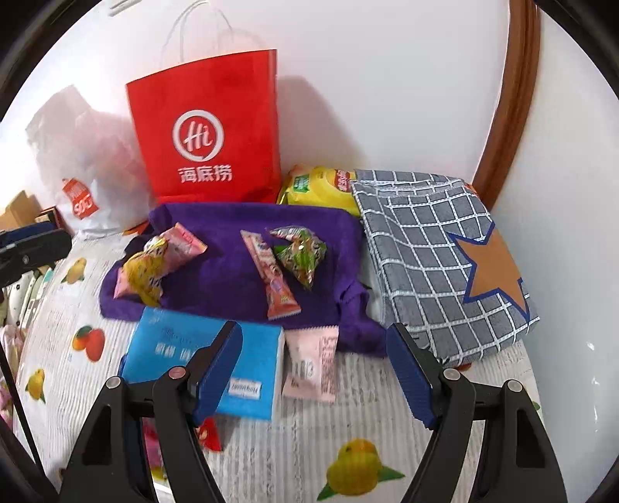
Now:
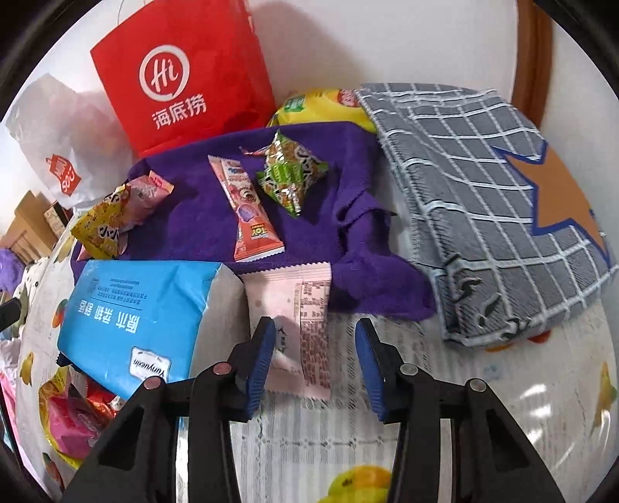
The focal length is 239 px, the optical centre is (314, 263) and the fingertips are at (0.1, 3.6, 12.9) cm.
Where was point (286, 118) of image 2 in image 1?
[294, 196]
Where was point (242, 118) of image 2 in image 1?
[260, 192]
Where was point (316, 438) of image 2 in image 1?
[328, 424]
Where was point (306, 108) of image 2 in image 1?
[310, 189]
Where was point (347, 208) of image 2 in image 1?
[345, 291]
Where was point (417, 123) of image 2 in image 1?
[393, 214]
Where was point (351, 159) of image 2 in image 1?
[346, 249]
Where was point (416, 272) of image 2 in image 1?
[383, 332]
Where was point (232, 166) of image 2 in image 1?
[259, 242]
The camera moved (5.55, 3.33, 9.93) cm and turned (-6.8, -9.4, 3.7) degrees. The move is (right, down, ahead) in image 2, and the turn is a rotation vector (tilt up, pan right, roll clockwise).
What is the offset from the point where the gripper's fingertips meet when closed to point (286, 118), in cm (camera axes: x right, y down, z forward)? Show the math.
Same point in image 1: (294, 196)
Lens distortion: too large to triangulate
Estimated depth ≈ 25.9 cm
Right of the camera ≈ -3.6 cm
Down from the camera ≈ -18.3 cm
From the fingertips = (right, down, depth) - fingertips = (-3.6, -18.3, 25.9) - (0.1, 3.6, 12.9) = (-3.7, -21.9, 13.0) cm
Is that point where the fingertips would close? no
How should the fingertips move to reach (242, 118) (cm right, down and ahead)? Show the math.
Same point in image 1: (260, 192)
Lens distortion: too large to triangulate
Estimated depth ≈ 24.9 cm
Right of the camera ≈ -9.1 cm
Down from the camera ≈ -18.2 cm
From the fingertips = (right, down, depth) - fingertips = (-9.1, -18.2, 24.9) - (0.1, 3.6, 12.9) = (-9.2, -21.8, 12.0) cm
Is that point where the fingertips would close? no
